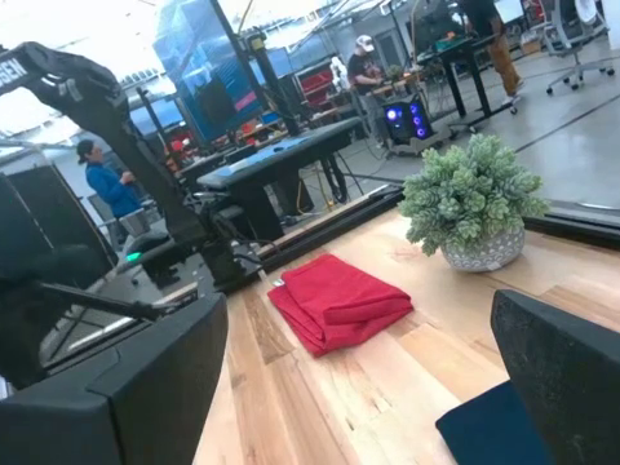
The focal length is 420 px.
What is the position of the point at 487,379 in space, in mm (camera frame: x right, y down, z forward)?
(143, 118, 331)

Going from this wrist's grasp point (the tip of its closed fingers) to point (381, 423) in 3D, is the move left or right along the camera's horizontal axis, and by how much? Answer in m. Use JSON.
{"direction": "right", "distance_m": 0.045}

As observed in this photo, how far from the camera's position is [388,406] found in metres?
0.35

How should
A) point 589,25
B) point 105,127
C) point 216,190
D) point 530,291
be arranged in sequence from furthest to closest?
1. point 589,25
2. point 216,190
3. point 105,127
4. point 530,291

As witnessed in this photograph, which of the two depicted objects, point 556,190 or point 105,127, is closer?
point 105,127

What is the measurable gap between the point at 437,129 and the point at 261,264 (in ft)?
13.64

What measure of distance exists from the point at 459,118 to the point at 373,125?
0.94 metres

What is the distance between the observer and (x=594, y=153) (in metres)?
2.73

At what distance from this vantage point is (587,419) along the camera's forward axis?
73mm

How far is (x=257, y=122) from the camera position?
111.3 cm

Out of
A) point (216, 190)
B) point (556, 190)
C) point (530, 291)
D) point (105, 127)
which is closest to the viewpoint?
point (530, 291)

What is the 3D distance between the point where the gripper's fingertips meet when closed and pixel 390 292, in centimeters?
38.6

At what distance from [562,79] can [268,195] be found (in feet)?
14.94

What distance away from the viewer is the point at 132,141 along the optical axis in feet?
2.05

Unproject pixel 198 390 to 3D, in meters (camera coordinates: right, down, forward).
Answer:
(-0.023, 0.033, 0.088)

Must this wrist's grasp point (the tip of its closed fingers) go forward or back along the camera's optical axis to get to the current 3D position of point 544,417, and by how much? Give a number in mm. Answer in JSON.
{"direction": "back", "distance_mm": 24}

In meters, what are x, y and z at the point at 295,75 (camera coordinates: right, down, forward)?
(-0.151, -1.621, 4.338)

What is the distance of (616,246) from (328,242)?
18.74 inches

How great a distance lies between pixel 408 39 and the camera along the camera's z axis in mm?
4223

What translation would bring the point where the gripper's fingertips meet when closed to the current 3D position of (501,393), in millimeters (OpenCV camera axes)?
(125, 97, 187)

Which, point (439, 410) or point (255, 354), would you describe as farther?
point (255, 354)

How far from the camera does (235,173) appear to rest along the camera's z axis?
1.22 m

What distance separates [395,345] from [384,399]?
7.4 cm

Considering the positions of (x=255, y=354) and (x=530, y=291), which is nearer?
(x=530, y=291)

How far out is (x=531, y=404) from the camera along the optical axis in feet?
0.29

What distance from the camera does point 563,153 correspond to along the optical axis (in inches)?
116.08

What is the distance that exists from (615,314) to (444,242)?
166 millimetres
